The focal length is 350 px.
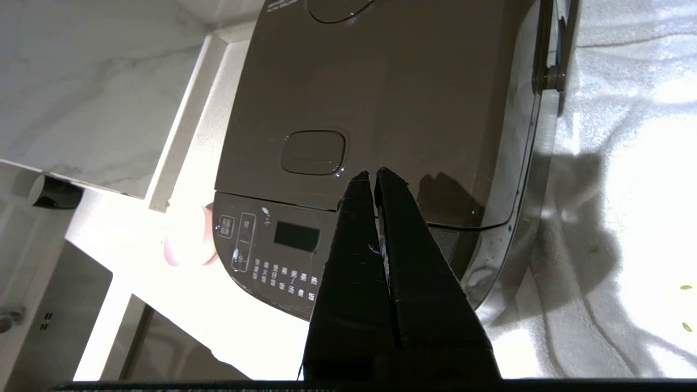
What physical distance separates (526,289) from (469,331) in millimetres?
295

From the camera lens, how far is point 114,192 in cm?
67.6

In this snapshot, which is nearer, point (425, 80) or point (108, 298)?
point (425, 80)

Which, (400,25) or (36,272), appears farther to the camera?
(36,272)

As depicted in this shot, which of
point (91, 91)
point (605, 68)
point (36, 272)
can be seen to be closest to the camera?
point (605, 68)

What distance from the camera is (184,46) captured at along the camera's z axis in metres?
0.751

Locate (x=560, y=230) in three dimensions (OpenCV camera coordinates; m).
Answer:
(0.193, 0.029, 0.318)

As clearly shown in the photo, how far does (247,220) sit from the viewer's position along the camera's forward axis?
0.940 feet

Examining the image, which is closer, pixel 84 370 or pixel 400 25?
pixel 400 25

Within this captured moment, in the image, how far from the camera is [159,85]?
720mm

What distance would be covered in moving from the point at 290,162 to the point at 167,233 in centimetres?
56.4

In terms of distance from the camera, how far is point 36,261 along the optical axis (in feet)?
3.371

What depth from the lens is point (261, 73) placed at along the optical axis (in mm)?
318

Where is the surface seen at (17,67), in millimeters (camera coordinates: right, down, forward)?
(-520, -208, 555)

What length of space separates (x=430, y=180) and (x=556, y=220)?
189mm

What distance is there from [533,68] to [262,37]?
23.8 cm

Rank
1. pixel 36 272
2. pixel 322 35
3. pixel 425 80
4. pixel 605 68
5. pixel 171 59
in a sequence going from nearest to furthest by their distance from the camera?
pixel 425 80 → pixel 322 35 → pixel 605 68 → pixel 171 59 → pixel 36 272

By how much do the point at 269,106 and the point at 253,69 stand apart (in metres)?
0.054

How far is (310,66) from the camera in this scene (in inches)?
11.02

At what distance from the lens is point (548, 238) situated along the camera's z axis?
32.1 cm

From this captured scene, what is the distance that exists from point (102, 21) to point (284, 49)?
544mm

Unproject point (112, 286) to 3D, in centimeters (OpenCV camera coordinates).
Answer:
(-52.5, 19.6, 78.4)

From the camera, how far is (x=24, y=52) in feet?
1.836
